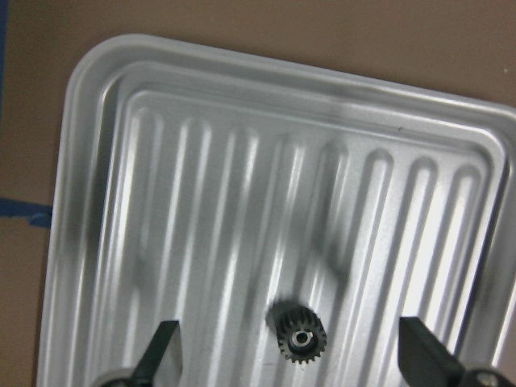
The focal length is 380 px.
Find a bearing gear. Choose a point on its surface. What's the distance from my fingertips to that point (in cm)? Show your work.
Where the fingertips would meet: at (287, 328), depth ~ 16.0 cm
Bearing gear: at (300, 330), depth ~ 16.5 cm
Ahead = object depth - fingertip depth = 16.5 - 16.0 = 0.5 cm
Right of the fingertips ~ 0.6 cm
Down from the fingertips ~ 0.3 cm
Straight-line distance = sqrt(ahead**2 + right**2 + down**2) = sqrt(0.5**2 + 0.6**2 + 0.3**2) = 0.8 cm
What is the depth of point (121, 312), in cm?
17.0
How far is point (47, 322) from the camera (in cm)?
15.8
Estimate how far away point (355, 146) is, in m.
0.163
